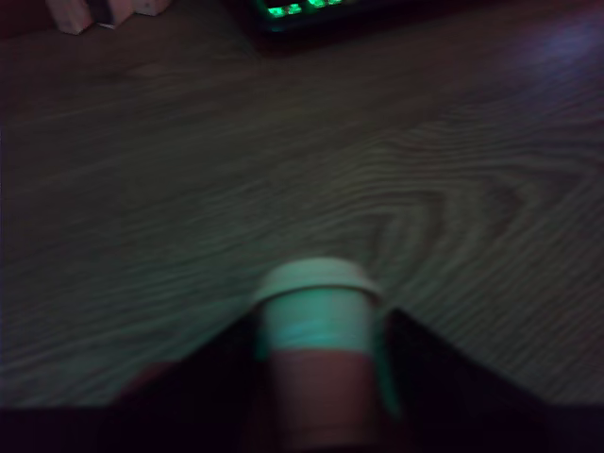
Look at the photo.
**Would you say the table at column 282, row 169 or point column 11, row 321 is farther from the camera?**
the table at column 282, row 169

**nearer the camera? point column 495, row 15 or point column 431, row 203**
point column 431, row 203

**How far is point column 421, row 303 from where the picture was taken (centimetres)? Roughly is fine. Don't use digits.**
fourteen centimetres

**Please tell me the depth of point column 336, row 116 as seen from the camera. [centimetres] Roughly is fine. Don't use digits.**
twenty-one centimetres

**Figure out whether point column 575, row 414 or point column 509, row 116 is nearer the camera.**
point column 575, row 414

